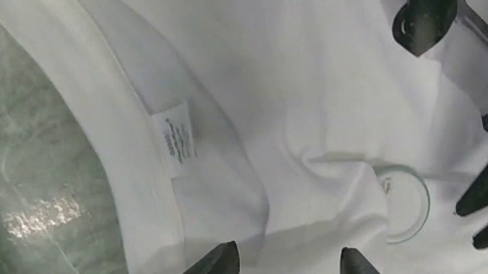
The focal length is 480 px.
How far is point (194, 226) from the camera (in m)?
0.243
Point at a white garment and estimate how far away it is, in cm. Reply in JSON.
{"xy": [205, 7], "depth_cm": 21.0}
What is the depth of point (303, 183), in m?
0.251
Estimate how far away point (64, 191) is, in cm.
21.3
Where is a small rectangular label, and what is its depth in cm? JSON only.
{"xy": [173, 124], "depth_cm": 22.2}
